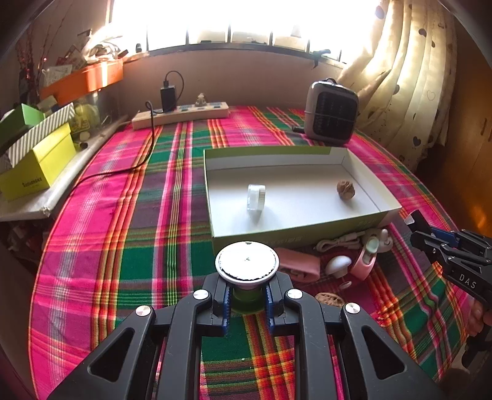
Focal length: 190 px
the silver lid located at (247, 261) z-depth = 9.8 centimetres
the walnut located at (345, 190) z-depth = 22.4 centimetres
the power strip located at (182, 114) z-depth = 40.7 centimetres
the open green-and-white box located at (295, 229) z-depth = 15.5 centimetres
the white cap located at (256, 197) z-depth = 19.4 centimetres
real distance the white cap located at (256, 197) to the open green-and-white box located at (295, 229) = 5.8 centimetres
